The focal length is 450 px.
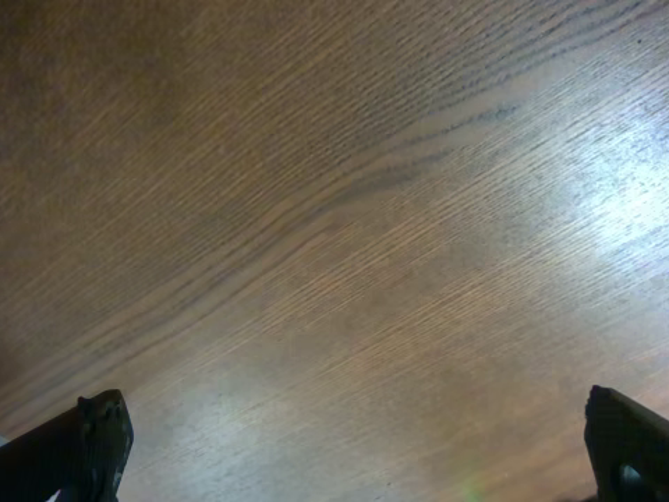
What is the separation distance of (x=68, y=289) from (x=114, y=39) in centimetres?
13.1

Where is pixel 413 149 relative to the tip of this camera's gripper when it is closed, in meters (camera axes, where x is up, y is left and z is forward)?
(0.081, -0.034, 0.111)

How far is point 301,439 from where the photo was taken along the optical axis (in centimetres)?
30.2

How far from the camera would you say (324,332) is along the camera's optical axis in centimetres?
25.7

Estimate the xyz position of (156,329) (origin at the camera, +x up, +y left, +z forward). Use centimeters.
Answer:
(-4.4, 9.9, 25.5)

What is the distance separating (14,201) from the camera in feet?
0.711

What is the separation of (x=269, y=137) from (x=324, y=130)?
0.080ft

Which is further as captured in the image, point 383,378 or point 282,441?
point 282,441

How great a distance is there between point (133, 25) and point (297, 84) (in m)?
0.068

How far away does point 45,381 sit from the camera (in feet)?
0.895

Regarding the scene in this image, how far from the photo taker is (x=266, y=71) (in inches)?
7.47

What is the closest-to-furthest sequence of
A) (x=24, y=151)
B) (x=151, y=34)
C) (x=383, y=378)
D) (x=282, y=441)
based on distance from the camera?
(x=151, y=34)
(x=24, y=151)
(x=383, y=378)
(x=282, y=441)

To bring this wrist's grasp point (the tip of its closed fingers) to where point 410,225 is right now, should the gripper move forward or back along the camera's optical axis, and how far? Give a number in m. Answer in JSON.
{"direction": "forward", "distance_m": 0.130}

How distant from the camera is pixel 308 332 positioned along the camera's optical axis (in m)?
0.257

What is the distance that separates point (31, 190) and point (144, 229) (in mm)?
53

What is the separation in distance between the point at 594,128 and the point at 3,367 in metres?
0.342

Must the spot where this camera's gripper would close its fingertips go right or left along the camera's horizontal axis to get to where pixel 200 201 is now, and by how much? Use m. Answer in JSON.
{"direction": "left", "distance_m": 0.067}

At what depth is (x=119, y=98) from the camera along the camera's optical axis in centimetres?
19.4

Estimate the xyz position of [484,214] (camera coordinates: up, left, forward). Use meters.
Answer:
(0.018, -0.075, 0.222)

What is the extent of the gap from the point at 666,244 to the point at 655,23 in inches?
4.45

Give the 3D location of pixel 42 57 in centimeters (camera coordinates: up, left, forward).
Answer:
(7.9, 11.9, 18.6)

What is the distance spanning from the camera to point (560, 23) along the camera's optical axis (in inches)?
7.13

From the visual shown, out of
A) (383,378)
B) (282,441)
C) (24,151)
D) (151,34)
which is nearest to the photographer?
(151,34)

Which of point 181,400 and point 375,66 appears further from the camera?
point 181,400

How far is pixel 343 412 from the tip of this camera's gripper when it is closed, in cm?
20.6

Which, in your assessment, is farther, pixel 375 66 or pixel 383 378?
pixel 383 378

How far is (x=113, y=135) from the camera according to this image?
0.202 m
